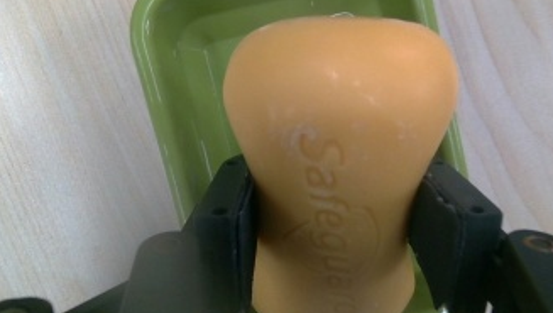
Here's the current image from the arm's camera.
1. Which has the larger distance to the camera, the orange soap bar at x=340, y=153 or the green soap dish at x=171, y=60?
the green soap dish
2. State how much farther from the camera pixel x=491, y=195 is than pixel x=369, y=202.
0.077 m
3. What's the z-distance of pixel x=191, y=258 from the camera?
0.067 m
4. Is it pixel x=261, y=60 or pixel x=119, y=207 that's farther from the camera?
pixel x=119, y=207
